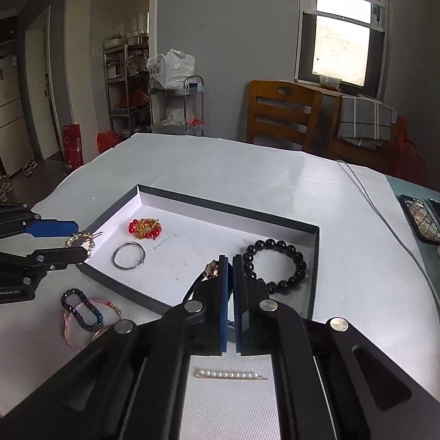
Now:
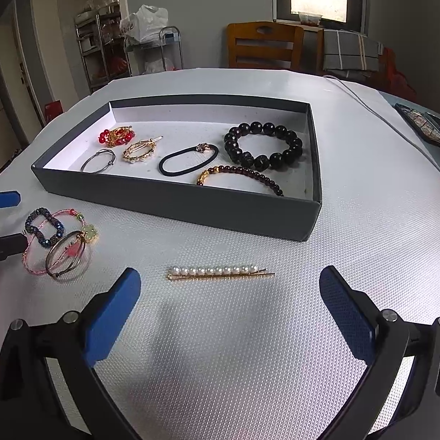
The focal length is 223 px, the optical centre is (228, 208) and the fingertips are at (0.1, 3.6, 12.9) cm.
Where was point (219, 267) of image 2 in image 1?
[231, 371]
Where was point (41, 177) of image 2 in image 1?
[81, 268]
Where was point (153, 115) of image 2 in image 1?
[178, 209]
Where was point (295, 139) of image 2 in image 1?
[301, 262]
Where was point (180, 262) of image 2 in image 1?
[204, 364]
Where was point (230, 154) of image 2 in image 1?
[246, 278]
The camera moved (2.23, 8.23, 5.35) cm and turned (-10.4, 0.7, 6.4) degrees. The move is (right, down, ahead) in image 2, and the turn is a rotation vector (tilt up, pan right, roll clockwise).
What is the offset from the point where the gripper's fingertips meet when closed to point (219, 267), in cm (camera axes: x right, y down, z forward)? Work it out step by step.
Same point in image 1: (231, 371)
Lens distortion: too large to triangulate
Depth by eye ≈ 14.4 cm
Right of the camera = (x − centre x) × depth / focal length = (219 − 228) × 14.4 / 223 = -0.6 cm
Down from the camera = (y − centre y) × depth / focal length = (267 − 208) × 14.4 / 223 = 3.8 cm
From the fingertips = (right, down, depth) − fingertips = (-0.6, 3.8, 14.4) − (0.1, 3.6, 12.9) = (-0.7, 0.2, 1.5) cm
Between the fingers? maybe
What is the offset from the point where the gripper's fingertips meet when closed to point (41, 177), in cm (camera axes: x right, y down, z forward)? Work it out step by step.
Same point in image 1: (81, 268)
Lens distortion: too large to triangulate
Depth by eye ≈ 18.5 cm
Right of the camera ≈ -21.2 cm
Down from the camera ≈ -3.6 cm
From the fingertips = (right, down, depth) − fingertips = (-21.2, -3.6, 18.5) − (0.1, 3.6, 12.9) = (-21.3, -7.2, 5.6) cm
Between the fingers? no
